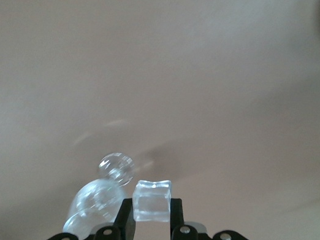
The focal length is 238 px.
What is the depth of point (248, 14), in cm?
43.0
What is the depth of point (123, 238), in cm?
12.3
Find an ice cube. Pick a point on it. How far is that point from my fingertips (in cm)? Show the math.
Where the fingertips would meet: at (151, 211), depth ≈ 16.4 cm
Ice cube: at (152, 200), depth ≈ 15.1 cm
Forward = object depth − fingertip depth = 15.1 − 16.4 = -1.3 cm
Right of the fingertips ≈ 0.1 cm
Down from the fingertips ≈ -1.2 cm
Distance = √(forward² + right² + down²) = √((-1.3)² + 0.1² + (-1.2)²) = 1.8 cm
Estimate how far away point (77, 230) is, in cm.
26.0
